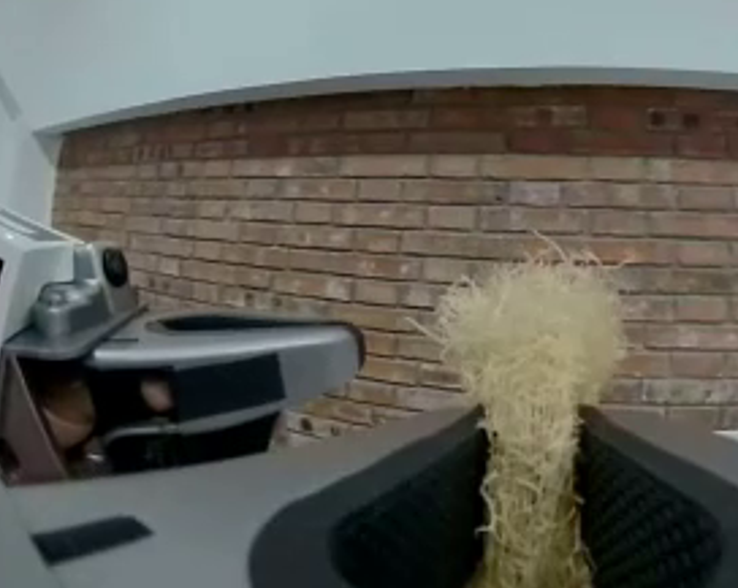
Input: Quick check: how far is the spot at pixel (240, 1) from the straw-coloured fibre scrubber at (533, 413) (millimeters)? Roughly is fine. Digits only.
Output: 1276
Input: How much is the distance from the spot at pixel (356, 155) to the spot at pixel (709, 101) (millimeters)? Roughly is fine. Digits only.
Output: 839
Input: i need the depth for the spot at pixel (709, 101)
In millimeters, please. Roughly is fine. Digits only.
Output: 580
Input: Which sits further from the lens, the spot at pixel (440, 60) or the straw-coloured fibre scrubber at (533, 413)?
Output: spot at pixel (440, 60)
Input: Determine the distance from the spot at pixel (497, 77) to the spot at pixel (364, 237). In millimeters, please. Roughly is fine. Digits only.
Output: 480
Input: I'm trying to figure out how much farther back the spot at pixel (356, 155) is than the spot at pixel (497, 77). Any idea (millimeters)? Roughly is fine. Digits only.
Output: 280
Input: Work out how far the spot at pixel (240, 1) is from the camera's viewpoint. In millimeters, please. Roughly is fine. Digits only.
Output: 996
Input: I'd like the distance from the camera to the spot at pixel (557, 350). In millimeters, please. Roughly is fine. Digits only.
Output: 92
